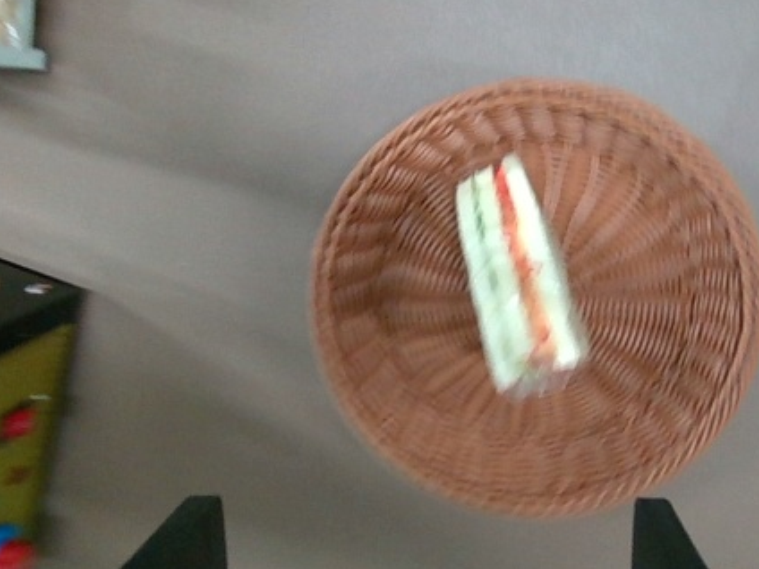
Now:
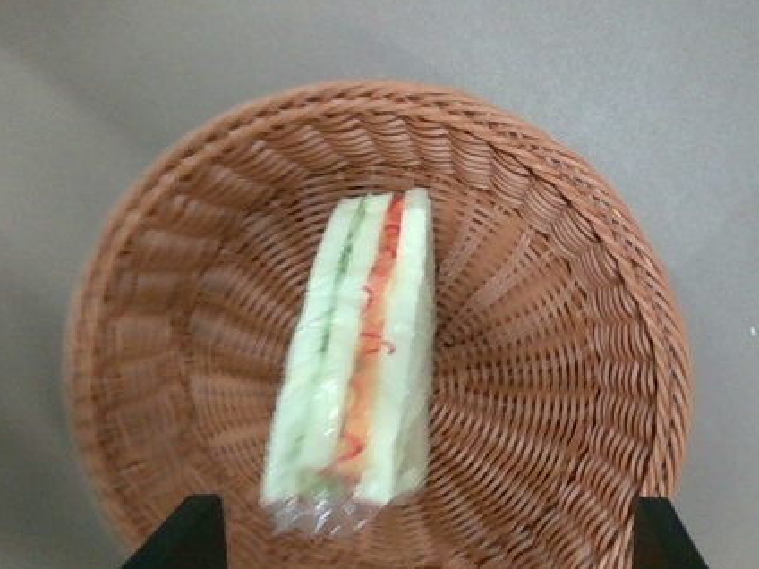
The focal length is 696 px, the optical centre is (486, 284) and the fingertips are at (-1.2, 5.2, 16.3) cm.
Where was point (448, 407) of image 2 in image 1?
[585, 298]
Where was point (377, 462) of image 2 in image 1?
[561, 339]
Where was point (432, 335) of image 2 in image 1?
[559, 249]
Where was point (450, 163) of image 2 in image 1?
[522, 131]
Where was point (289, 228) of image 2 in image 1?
[427, 219]
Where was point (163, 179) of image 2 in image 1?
[341, 217]
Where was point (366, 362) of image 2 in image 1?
[526, 283]
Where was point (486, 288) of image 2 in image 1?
[578, 209]
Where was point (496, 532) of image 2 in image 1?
[652, 376]
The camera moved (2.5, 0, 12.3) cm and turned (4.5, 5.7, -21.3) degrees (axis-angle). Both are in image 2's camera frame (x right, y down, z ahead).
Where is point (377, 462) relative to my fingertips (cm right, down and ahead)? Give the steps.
Same point in image 1: (561, 339)
Lens distortion: small
Without the rotation = (561, 339) rotated by (-4.5, -5.7, 21.3) degrees = (458, 404)
Disparity in x = 458 - 377 = 81 px
Pixels from centre = 458 - 486 = -28 px
Depth = (focal length * move right - pixels from centre * move ahead) / disparity = (696 * 2.5 - (-28) * 12.3) / 81 = (1740 - (-344.4)) / 81 = 2084.4 / 81 = 25.7 cm
Right of the camera = (x - centre x) * depth / focal length = (377 - 486) * 25.7 / 696 = -4.0 cm
Down from the camera = (y - centre y) * depth / focal length = (462 - 284) * 25.7 / 696 = 6.6 cm
From the fingertips = (right, down, depth) - fingertips = (-4.0, 6.6, 25.7) - (-1.2, 5.2, 16.3) = (-2.8, 1.4, 9.4) cm
Between the fingers? no
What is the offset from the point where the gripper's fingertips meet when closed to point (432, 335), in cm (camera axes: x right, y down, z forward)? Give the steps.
Same point in image 1: (559, 249)
Lens distortion: small
Without the rotation = (559, 249) rotated by (-4.5, -5.7, 21.3) degrees = (489, 319)
Disparity in x = 489 - 432 = 57 px
Pixels from centre = 489 - 486 = 3 px
Depth = (focal length * move right - pixels from centre * move ahead) / disparity = (696 * 2.5 - 3 * 12.3) / 57 = (1740 - 36.9) / 57 = 1703.1 / 57 = 29.9 cm
Right of the camera = (x - centre x) * depth / focal length = (432 - 486) * 29.9 / 696 = -2.3 cm
Down from the camera = (y - centre y) * depth / focal length = (335 - 284) * 29.9 / 696 = 2.2 cm
From the fingertips = (right, down, depth) - fingertips = (-2.3, 2.2, 29.9) - (-1.2, 5.2, 16.3) = (-1.1, -3.0, 13.6) cm
Between the fingers? no
